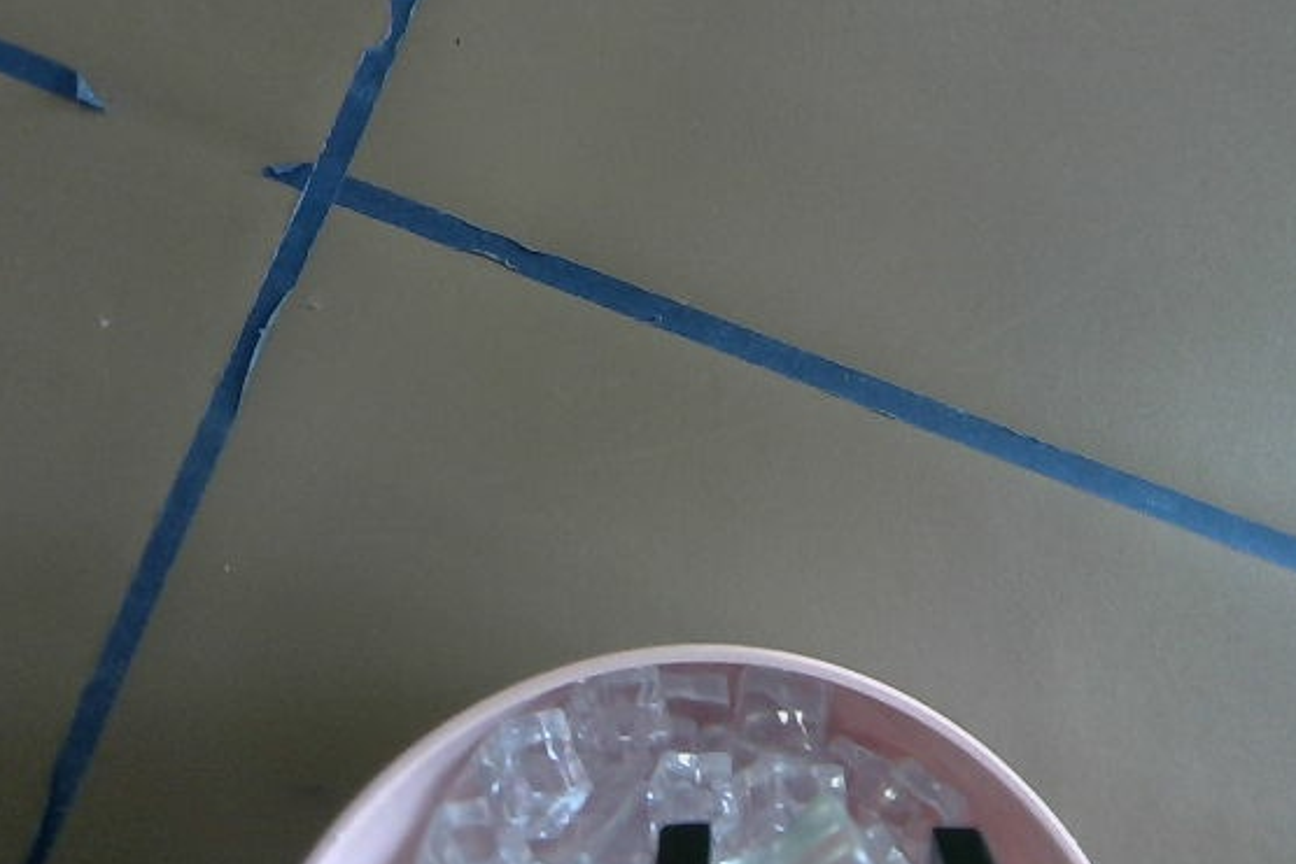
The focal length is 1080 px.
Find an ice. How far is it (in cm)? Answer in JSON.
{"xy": [527, 765], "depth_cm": 27.3}
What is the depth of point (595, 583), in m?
0.33
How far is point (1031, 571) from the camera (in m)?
0.34
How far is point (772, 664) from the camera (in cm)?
23.5
